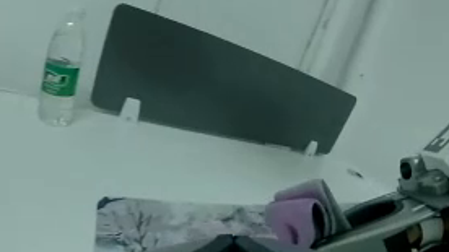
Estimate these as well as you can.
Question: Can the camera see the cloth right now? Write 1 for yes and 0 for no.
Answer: 1

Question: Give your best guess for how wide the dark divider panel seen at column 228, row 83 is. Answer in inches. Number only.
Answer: 9.5

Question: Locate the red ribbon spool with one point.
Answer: red ribbon spool not visible

